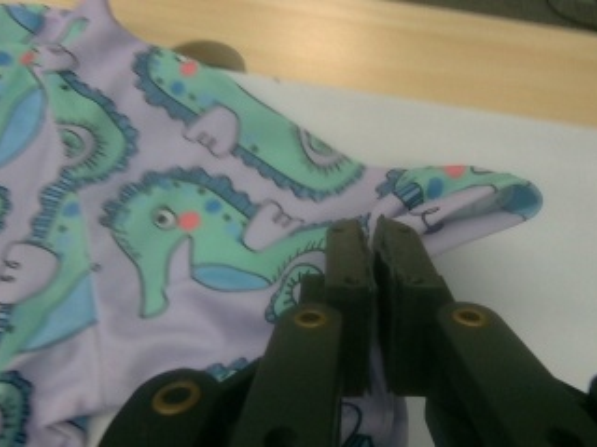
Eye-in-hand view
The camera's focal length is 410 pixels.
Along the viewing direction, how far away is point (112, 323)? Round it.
About 0.14m.
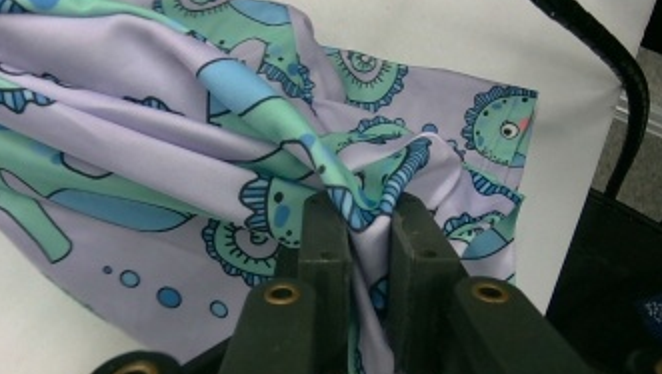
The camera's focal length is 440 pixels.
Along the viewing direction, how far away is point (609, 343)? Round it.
About 0.26m.
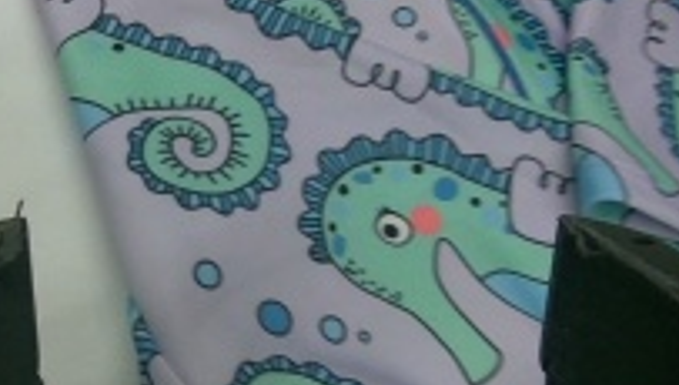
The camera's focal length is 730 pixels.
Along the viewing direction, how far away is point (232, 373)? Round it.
About 0.13m.
